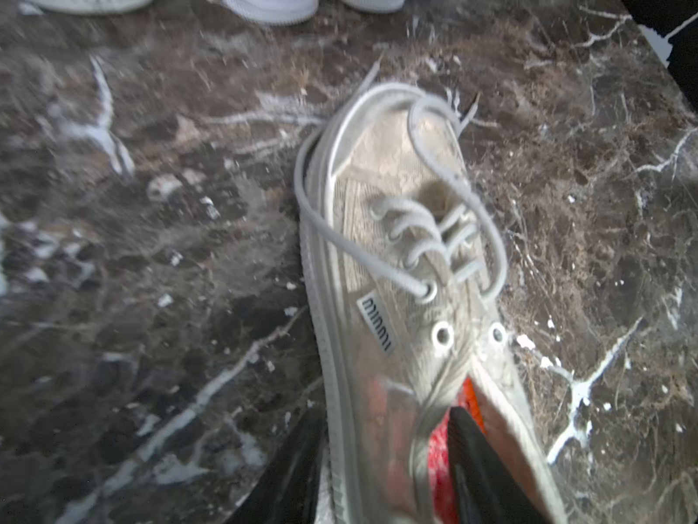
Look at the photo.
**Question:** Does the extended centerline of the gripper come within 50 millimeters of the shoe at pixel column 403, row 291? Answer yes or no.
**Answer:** Yes

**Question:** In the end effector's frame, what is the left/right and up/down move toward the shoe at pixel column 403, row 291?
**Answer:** You'd move 0.9 centimeters right and 2.5 centimeters up.

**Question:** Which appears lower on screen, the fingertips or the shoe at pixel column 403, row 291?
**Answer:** In the picture, the fingertips appear lower than the shoe at pixel column 403, row 291.

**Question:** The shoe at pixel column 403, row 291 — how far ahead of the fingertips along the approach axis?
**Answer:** The shoe at pixel column 403, row 291: 3.3 centimeters.

